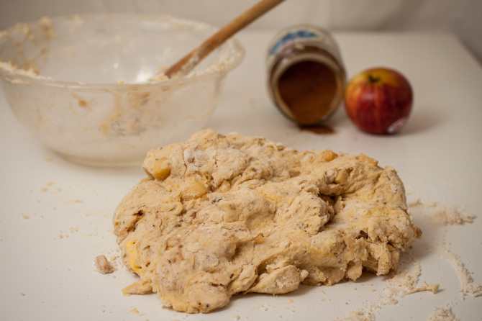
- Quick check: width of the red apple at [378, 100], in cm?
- Just about 7.1 centimeters.
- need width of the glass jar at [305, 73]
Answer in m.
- 0.085 meters wide.
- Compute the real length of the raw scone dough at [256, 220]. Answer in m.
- Maybe 0.231 meters.
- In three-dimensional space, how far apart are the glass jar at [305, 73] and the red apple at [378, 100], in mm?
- The distance is about 92 millimeters.
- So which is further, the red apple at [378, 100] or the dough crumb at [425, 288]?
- the red apple
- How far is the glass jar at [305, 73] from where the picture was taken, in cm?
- Close to 91.9 centimeters.
